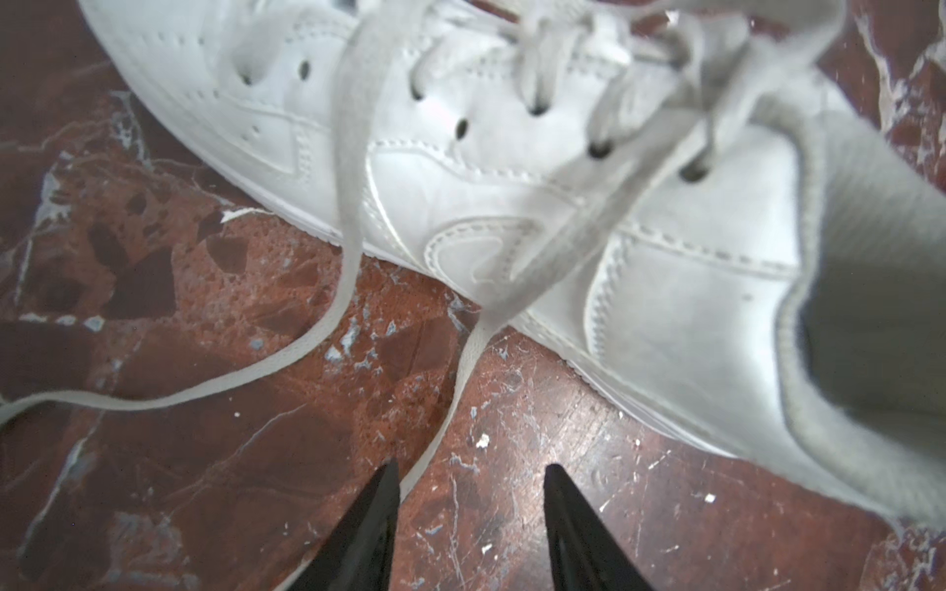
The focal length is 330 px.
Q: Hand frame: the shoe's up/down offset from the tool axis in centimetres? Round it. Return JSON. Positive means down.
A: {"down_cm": -8}
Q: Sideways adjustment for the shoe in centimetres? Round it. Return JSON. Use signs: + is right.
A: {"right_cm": 3}
